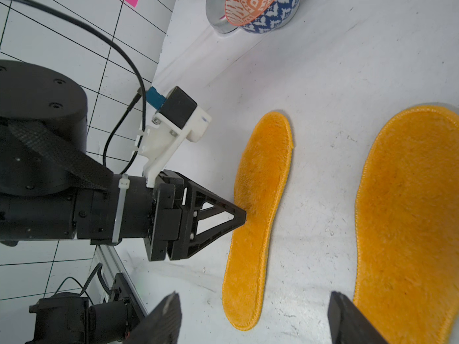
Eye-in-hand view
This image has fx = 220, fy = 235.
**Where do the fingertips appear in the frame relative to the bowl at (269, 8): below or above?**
below

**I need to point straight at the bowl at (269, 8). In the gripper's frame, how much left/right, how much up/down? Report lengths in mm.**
13 mm right; 137 mm up

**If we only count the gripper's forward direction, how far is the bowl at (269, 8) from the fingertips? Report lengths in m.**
0.232 m

